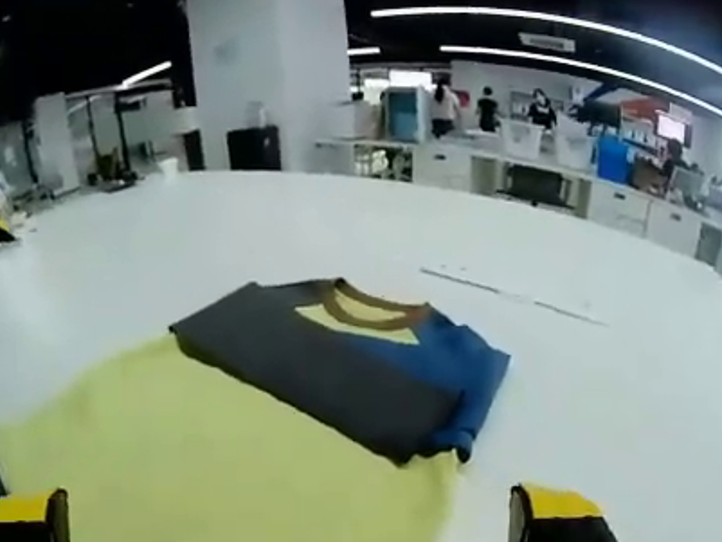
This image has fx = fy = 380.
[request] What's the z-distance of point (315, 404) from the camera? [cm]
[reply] 31 cm.
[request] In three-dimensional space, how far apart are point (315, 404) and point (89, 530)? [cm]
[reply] 21 cm.
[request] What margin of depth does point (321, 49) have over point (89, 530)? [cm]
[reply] 278 cm.
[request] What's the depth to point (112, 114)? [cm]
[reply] 505 cm.
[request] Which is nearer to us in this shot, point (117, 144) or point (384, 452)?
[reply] Point (384, 452).
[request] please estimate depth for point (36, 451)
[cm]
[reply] 22 cm.
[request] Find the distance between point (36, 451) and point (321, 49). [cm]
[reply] 346 cm.
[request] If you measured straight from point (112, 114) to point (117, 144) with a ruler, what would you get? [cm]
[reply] 58 cm.
